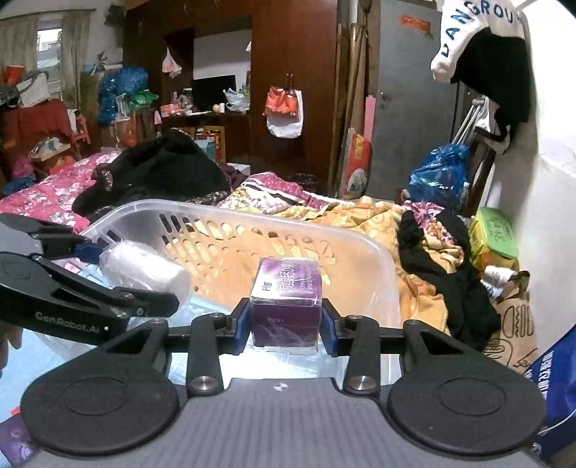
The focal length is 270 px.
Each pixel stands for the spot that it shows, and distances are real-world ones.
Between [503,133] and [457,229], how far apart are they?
48.1 cm

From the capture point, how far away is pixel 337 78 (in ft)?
6.170

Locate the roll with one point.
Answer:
(144, 270)

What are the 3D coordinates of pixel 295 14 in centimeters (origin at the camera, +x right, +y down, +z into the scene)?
(9.7, -188.2, 164.5)

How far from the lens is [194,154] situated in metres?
1.303

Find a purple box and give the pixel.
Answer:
[286, 299]

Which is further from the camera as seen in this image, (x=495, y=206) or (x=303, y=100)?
(x=303, y=100)

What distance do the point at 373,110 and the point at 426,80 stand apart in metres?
0.607

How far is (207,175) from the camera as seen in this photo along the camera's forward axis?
4.201ft

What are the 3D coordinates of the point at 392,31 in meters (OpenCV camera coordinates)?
(0.948, -1.829, 1.678)

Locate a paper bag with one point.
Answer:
(514, 324)

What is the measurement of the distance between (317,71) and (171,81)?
5.764 feet

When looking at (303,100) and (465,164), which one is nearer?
(465,164)

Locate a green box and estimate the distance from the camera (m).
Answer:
[493,234], 0.796 m

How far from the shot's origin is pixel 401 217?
1.008 metres

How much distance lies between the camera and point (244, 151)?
250.7cm

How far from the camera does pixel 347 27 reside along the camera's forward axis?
1814 mm

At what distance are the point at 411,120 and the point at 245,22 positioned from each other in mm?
1859

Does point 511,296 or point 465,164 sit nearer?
point 511,296

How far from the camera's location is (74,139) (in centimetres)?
224.8

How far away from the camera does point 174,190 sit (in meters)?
1.150
